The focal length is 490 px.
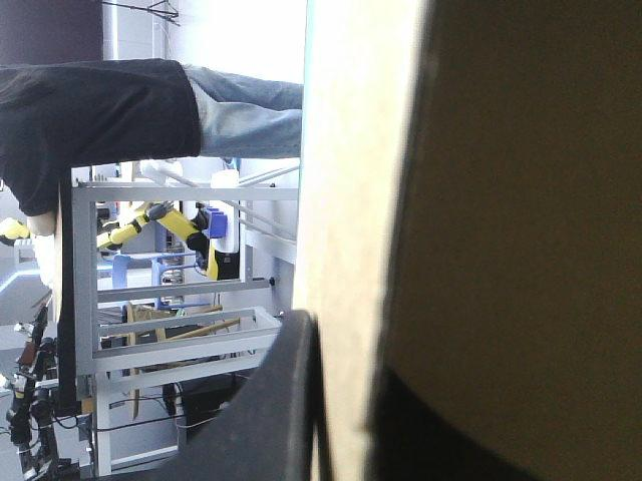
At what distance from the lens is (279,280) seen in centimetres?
230.5

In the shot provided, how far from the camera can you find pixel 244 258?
242.9cm

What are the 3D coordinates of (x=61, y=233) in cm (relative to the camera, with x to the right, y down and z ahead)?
(-55.6, 4.0, 109.0)

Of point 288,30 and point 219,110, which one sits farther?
point 288,30

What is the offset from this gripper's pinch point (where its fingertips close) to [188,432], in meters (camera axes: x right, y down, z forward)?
(-0.457, 0.736, 1.648)

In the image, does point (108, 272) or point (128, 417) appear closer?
point (128, 417)

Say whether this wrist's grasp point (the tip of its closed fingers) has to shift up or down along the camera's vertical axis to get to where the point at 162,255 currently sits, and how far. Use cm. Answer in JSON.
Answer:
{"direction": "down", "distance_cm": 23.2}

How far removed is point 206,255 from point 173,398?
3.537ft

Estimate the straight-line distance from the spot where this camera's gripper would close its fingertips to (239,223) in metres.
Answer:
2.16

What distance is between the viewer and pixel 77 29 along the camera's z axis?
2.98 m

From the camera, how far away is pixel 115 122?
105.4cm

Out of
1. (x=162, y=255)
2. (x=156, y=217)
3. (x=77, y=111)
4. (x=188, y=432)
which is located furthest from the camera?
(x=162, y=255)

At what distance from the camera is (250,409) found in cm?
7.6

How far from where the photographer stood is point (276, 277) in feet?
7.67

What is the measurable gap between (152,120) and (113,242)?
1753 millimetres

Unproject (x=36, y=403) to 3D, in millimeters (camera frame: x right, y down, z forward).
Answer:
(-774, 519, 1384)

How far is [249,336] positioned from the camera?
1.77m

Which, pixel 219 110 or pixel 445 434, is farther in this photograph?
pixel 219 110

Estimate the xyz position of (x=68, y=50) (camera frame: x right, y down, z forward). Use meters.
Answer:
(-1.472, -0.983, 2.972)

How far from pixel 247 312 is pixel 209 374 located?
2.236ft

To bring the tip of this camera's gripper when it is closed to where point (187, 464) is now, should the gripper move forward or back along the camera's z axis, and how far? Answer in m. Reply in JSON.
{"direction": "back", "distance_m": 0.058}

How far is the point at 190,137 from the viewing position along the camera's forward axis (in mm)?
1143

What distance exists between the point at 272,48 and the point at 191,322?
127.9 cm

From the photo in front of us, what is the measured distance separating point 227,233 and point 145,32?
227.2 centimetres

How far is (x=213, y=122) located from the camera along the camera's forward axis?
1166 millimetres

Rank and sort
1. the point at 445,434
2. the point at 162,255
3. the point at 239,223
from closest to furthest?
the point at 445,434 < the point at 239,223 < the point at 162,255

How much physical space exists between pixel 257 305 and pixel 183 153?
1498 millimetres
